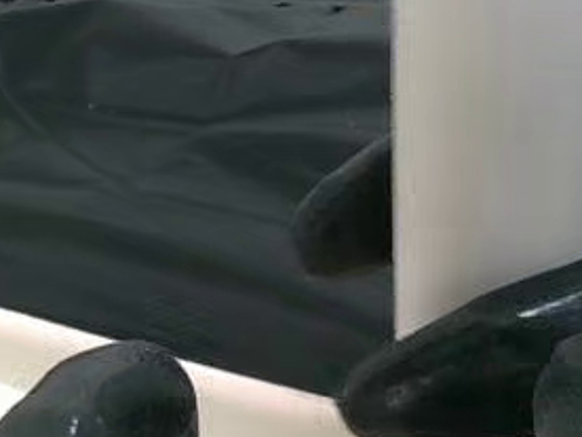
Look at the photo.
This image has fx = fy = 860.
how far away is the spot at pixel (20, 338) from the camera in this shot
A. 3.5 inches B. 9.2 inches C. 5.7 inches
B. 9.2 inches
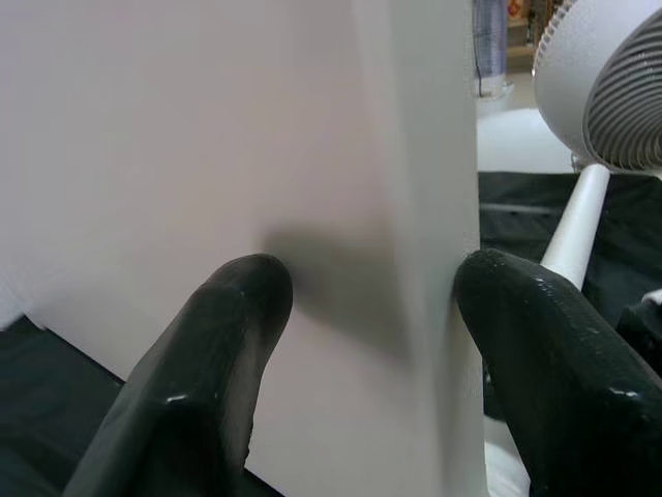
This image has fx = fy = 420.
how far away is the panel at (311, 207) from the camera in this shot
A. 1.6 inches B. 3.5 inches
B. 3.5 inches
